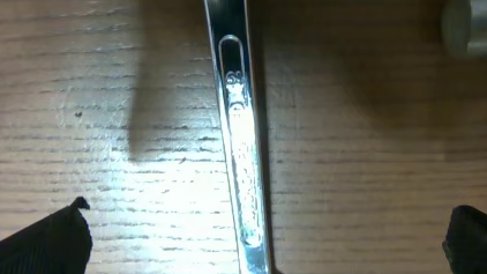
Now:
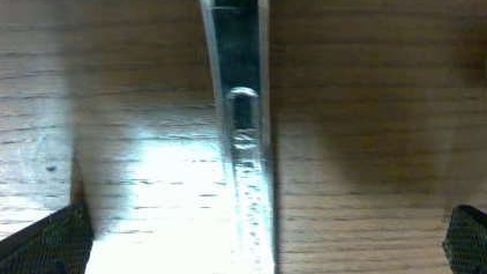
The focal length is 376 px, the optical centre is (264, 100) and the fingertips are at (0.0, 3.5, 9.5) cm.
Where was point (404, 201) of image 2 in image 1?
[379, 146]
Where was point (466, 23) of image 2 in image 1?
out of view
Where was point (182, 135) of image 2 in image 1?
[186, 85]
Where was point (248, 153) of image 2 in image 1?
[238, 95]
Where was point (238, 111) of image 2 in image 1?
[228, 58]
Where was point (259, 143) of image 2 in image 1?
[247, 87]
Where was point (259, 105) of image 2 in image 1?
[245, 53]
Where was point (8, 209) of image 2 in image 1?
[43, 151]
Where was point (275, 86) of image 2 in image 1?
[262, 41]
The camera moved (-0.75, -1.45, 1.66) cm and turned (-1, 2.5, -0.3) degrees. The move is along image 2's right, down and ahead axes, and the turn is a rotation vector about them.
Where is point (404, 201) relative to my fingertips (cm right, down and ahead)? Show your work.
In image 1: (379, 146)
Lens distortion: small
With the camera's turn undone = (379, 146) rotated by (1, -2.5, 0.3) degrees = (361, 139)
Parallax in y = 139 - 201 = -62 px
Pixels from centre = 139 - 100 = 39 px
Depth = (focal length · move down - pixels from centre · move ahead) / parallax = (376 · (-1.45) - 39 · 1.66) / (-62) = (-545.2 - 64.74) / (-62) = -609.94 / (-62) = 9.8 cm
Right of the camera = (x - centre x) · depth / focal length = (404 - 264) · 9.8 / 376 = 3.6 cm
Down from the camera = (y - centre y) · depth / focal length = (201 - 100) · 9.8 / 376 = 2.6 cm
Offset = (right, down, depth) - fingertips = (3.6, 2.6, 9.8) - (0.0, 3.5, 9.5) = (3.6, -0.9, 0.3) cm
Would closing now pinch that exact spot? maybe
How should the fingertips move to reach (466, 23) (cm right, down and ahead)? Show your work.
In image 1: out of view, so can't triangulate
Depth by eye ≈ 8.2 cm
Right of the camera = (x - centre x) · depth / focal length = (466 - 264) · 8.2 / 376 = 4.4 cm
Down from the camera = (y - centre y) · depth / focal length = (23 - 100) · 8.2 / 376 = -1.7 cm
Offset = (right, down, depth) - fingertips = (4.4, -1.7, 8.2) - (0.0, 3.5, 9.5) = (4.4, -5.2, -1.3) cm
Would closing now pinch that exact spot? no
